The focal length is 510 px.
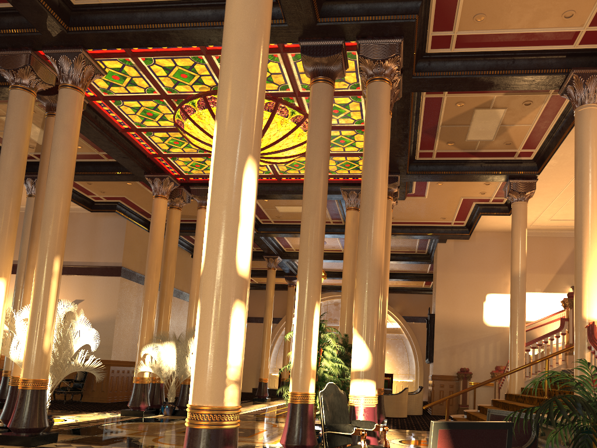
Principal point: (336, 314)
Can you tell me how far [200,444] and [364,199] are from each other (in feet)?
15.1

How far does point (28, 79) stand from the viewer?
25.9 ft

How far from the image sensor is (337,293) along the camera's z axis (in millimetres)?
28960

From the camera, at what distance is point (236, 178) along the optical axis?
3.58m

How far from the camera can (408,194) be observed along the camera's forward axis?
45.9ft

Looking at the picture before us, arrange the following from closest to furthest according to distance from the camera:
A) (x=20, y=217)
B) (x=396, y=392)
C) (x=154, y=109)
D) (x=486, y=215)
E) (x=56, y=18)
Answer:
(x=56, y=18), (x=154, y=109), (x=486, y=215), (x=20, y=217), (x=396, y=392)

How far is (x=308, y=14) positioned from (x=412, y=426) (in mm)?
9307

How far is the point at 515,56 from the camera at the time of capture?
779 centimetres

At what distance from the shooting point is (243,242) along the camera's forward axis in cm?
358

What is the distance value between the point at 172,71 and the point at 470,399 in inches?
514

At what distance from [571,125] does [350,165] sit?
4.88 m

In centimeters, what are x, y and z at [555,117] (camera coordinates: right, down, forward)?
(407, -373, 960)

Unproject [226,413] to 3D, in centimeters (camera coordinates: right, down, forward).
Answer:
(-74, 66, 341)

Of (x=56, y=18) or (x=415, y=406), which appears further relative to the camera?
(x=415, y=406)

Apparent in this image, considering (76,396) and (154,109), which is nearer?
(154,109)

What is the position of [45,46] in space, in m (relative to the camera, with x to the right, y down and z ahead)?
(-4.48, -4.05, 7.66)

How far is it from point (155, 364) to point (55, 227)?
5237 millimetres

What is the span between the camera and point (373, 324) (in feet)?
22.3

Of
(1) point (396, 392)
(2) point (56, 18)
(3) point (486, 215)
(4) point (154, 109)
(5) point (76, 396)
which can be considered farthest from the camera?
(1) point (396, 392)

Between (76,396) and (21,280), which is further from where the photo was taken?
(76,396)

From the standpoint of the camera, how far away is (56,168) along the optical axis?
7586 millimetres

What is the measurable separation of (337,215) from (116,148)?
695cm

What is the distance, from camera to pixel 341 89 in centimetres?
896
